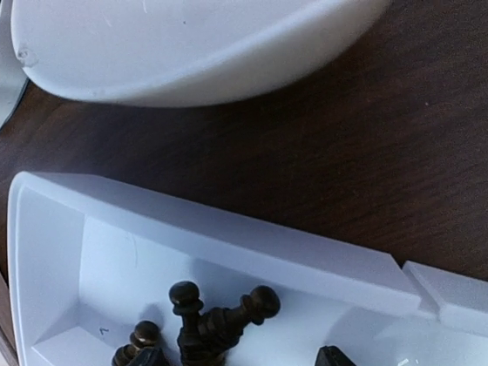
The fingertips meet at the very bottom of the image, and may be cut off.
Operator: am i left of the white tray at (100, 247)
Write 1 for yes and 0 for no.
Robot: 0
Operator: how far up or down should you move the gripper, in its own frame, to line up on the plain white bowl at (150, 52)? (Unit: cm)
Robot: 9.9 up
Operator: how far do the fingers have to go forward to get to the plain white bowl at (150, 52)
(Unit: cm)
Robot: 3.9
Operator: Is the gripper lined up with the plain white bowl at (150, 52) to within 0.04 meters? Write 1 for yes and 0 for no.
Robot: 0
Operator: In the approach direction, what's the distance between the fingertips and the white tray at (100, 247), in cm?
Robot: 4.4
